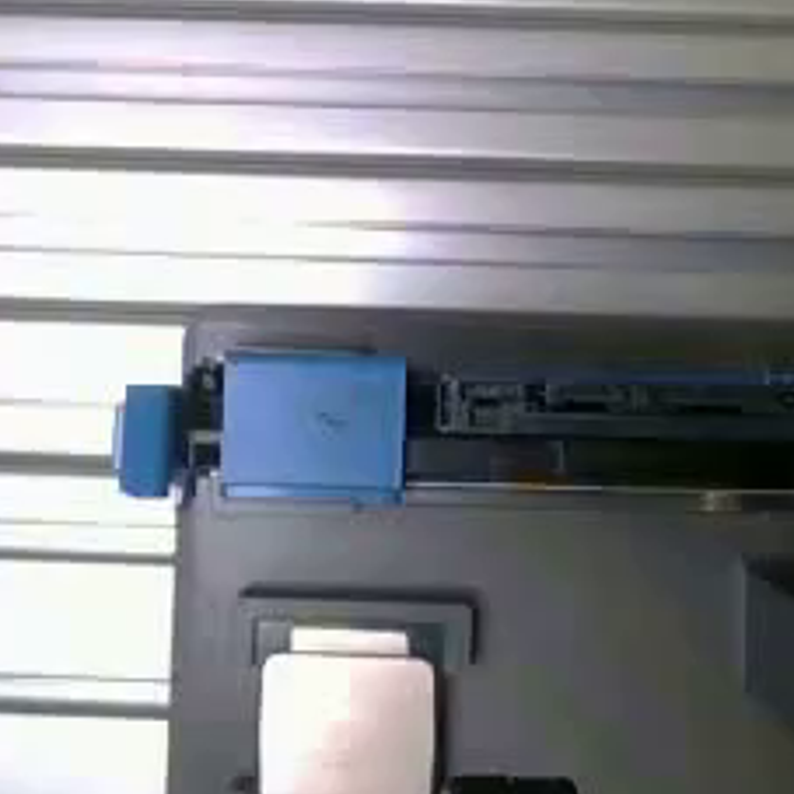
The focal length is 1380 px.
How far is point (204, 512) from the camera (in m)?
0.348
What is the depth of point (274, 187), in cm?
35.8
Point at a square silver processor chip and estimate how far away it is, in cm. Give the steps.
Position in the image: (348, 725)
Edges: (260, 741), (435, 741)
Apparent size = 435 − 260 = 175 px
Actual size ≈ 4.2 cm
Depth = focal length × actual size ÷ apparent size = 1380 × 4.2 ÷ 175 = 33.1 cm
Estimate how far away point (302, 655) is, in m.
0.333
